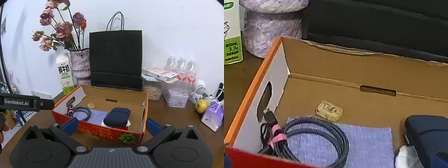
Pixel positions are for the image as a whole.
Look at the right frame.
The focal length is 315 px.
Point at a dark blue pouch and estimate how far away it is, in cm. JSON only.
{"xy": [438, 138], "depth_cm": 35.1}
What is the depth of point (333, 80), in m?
0.498
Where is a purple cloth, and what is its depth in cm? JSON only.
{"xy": [358, 155], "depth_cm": 38.0}
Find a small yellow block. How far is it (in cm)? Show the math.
Position in the image: (329, 110)
Edges: (317, 106), (340, 118)
Apparent size = √((340 − 317)² + (118 − 106)²) = 26 px
Real size ≈ 3.6 cm
Distance = focal length × real size / apparent size = 315 × 3.6 / 26 = 43.6 cm
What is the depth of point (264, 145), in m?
0.364
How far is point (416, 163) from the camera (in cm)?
35.8
